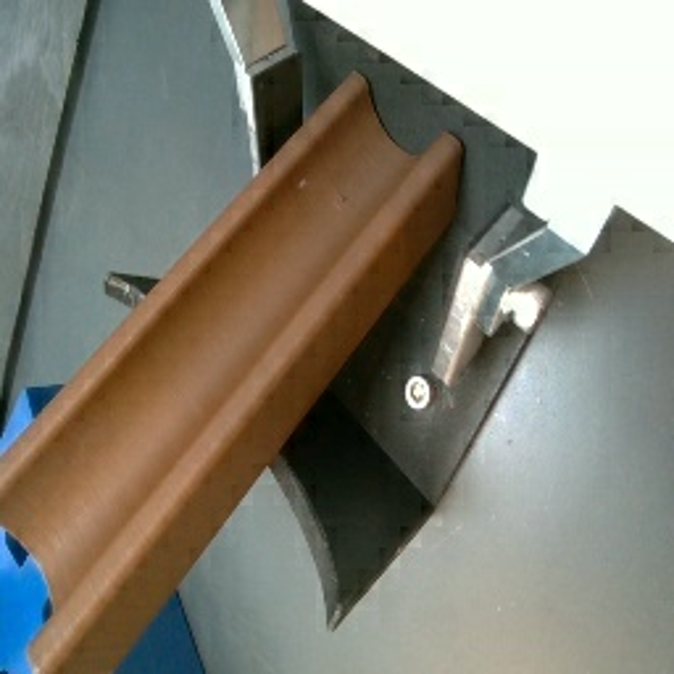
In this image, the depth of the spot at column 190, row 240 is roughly 23.8 cm.
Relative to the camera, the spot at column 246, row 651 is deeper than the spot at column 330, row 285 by 10.2 cm.
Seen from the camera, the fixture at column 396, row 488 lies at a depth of 15.2 cm.
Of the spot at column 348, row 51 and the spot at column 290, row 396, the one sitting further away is the spot at column 348, row 51.
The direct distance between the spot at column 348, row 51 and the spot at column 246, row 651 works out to 22.0 cm.
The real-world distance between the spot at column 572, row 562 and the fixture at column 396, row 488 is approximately 6.1 cm.
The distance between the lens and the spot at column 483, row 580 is 15.3 cm.
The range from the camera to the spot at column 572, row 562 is 13.8 cm.
